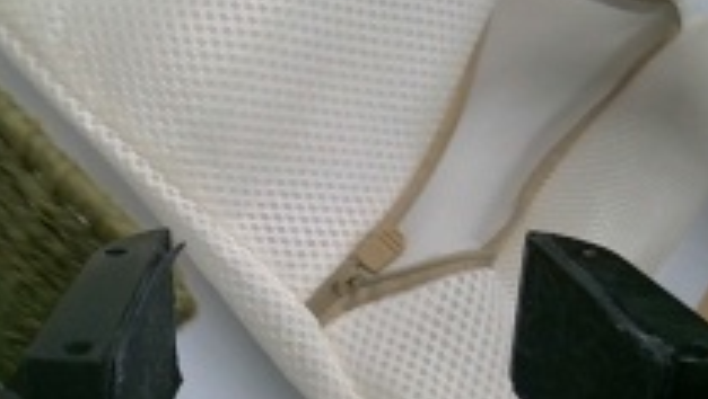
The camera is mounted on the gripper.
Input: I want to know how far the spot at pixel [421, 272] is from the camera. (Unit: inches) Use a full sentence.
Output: The z-distance from the camera to the spot at pixel [421, 272] is 11.1 inches.
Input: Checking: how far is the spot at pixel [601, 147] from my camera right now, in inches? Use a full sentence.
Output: The range from the camera to the spot at pixel [601, 147] is 14.4 inches.
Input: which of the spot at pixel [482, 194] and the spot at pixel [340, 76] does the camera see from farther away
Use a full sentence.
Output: For the spot at pixel [482, 194] versus the spot at pixel [340, 76], the deeper object is the spot at pixel [482, 194].
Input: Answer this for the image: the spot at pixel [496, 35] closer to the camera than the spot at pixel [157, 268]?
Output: No
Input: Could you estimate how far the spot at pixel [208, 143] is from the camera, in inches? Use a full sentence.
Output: The estimated depth of the spot at pixel [208, 143] from the camera is 9.2 inches.
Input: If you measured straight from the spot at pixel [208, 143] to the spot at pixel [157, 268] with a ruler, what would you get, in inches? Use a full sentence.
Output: From the spot at pixel [208, 143] to the spot at pixel [157, 268] it is 5.7 inches.
